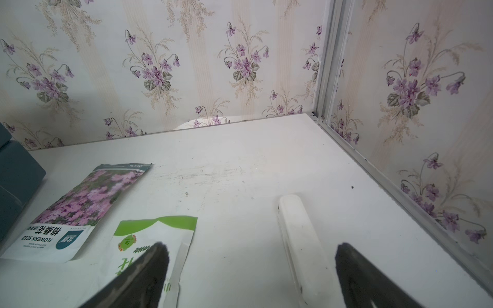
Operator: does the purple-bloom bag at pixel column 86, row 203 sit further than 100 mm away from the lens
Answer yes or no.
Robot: yes
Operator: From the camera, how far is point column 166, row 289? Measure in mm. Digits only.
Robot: 176
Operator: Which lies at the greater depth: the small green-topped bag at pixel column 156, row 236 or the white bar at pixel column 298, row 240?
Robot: small green-topped bag
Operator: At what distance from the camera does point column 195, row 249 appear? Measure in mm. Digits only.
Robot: 207
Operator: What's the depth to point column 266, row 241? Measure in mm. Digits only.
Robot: 211
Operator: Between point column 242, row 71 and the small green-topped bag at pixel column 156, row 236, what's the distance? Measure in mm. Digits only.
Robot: 386
